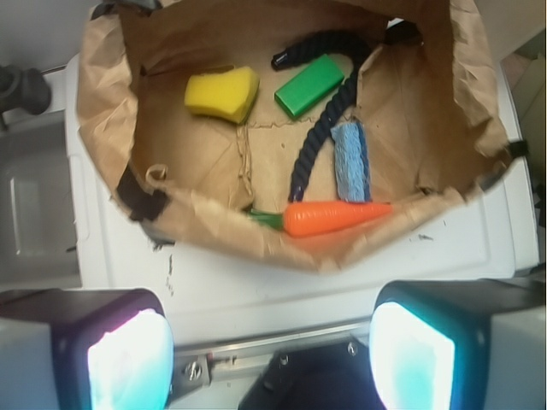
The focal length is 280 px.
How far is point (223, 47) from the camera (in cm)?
25.9
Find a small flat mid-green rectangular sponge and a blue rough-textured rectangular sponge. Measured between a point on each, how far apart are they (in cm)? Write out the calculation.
Small flat mid-green rectangular sponge: at (309, 85), depth: about 25.4 cm
Blue rough-textured rectangular sponge: at (350, 163), depth: about 23.3 cm
Offset across the image: about 8.0 cm
Depth offset = 25.4 - 23.3 = 2.1 cm
Straight-line distance = sqrt(offset across the image^2 + depth offset^2) = sqrt(8.0^2 + 2.1^2) = 8.3 cm
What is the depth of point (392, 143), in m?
0.261
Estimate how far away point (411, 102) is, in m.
0.256
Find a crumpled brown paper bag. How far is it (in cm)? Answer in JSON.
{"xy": [214, 225], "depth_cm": 13.8}
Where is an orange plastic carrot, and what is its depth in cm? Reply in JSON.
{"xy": [333, 218], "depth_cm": 23.4}
